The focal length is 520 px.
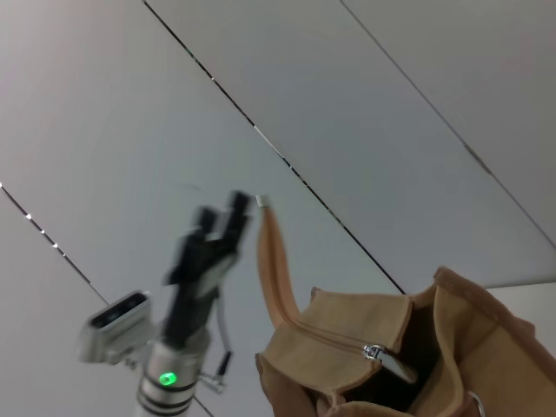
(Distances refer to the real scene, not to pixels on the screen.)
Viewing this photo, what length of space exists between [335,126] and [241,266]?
0.293 m

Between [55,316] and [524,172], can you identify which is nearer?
[524,172]

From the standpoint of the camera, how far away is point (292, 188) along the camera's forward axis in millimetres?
977

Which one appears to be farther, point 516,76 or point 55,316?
point 55,316

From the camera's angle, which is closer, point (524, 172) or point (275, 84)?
point (524, 172)

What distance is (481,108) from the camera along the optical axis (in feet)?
2.242

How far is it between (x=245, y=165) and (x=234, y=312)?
0.264m

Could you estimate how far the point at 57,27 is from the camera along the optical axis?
2.931 feet

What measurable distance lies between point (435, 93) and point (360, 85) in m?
0.118

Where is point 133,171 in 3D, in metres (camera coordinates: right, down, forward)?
(-0.256, -0.065, 0.900)

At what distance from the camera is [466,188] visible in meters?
0.765

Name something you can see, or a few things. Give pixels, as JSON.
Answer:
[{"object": "upright tan strip", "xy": [274, 261]}]

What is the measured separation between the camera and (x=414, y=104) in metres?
0.743

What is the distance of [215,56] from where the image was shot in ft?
3.075

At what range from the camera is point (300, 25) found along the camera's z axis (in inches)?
31.20

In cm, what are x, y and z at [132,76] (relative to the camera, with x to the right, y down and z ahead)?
(-26.3, -23.1, 92.0)

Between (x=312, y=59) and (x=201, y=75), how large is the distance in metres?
0.242

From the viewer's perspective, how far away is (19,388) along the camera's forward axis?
798 millimetres
